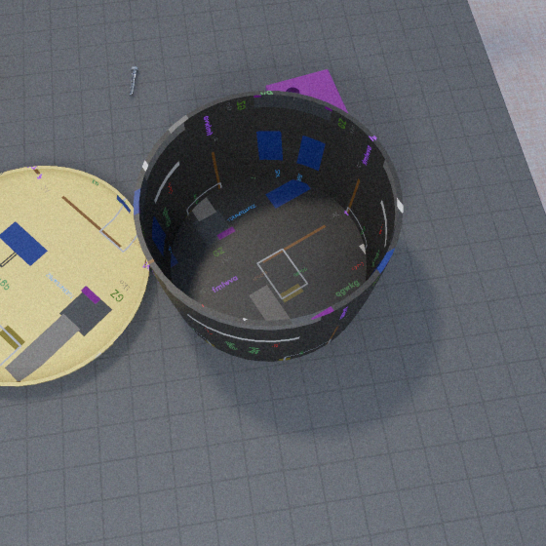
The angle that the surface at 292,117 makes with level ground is 87°.
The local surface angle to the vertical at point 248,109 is 3°.
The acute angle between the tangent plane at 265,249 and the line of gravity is 90°.
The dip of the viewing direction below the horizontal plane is 66°.
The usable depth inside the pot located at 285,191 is 10.5 centimeters.
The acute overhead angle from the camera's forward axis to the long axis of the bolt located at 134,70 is 2°.
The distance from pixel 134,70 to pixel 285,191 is 20.2 centimeters.
